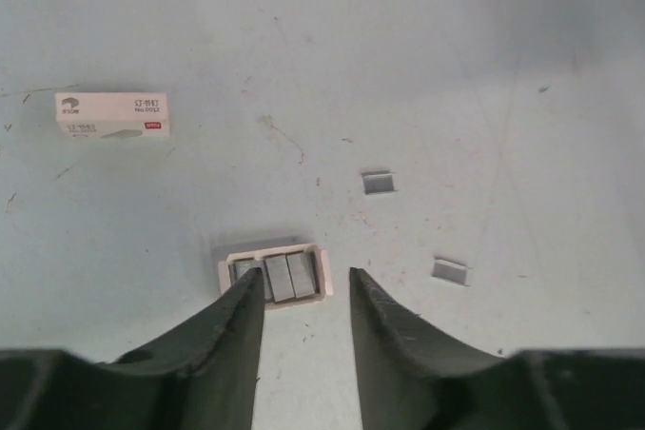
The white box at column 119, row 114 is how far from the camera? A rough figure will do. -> The depth is 8 in.
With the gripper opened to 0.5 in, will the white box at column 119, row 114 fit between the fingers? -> no
